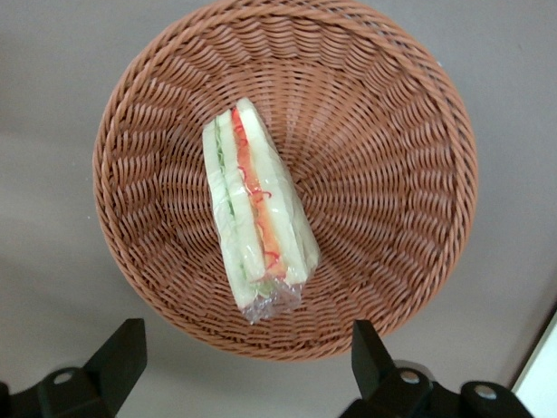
Operator: How far from the camera would you say the basket @ x=392, y=152 is?
1: 29 centimeters
2: 50 centimeters
Robot: 1
Operator: How far off is the surface at x=302, y=10 from whoever took this picture?
1: 34 centimeters
2: 9 centimeters
3: 15 centimeters
4: 22 centimeters
Robot: 4
Operator: Find the real distance, not the image one, between the sandwich @ x=255, y=209 and the basket @ x=392, y=152.
1: 7 centimeters
2: 10 centimeters
3: 14 centimeters
4: 20 centimeters
Robot: 3
Operator: What depth does the camera see the sandwich @ x=255, y=209 at?
1: 22 centimeters
2: 10 centimeters
3: 34 centimeters
4: 15 centimeters
Robot: 1
Operator: So how far is the surface at x=302, y=10 from the surface at x=491, y=140?
1: 38 centimeters
2: 72 centimeters
3: 139 centimeters
4: 19 centimeters
Robot: 4
Operator: What's the front-to-back distance from the surface at x=361, y=413 to the surface at x=390, y=379, relative to the camera in centimetres? A rough figure will do.
Robot: 2 centimeters.
